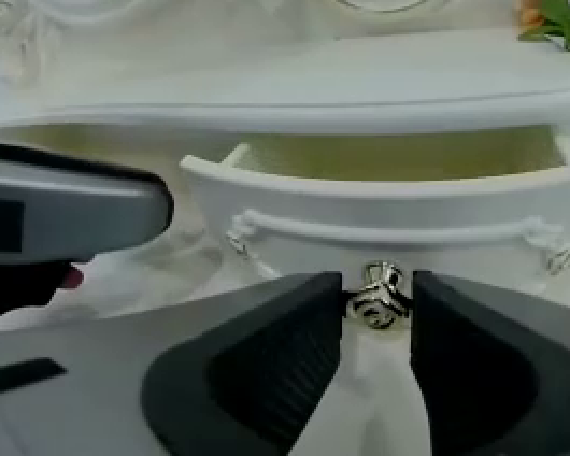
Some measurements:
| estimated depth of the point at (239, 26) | 23.3 cm |
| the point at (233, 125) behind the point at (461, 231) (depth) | 3.6 cm |
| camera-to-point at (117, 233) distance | 13.1 cm |
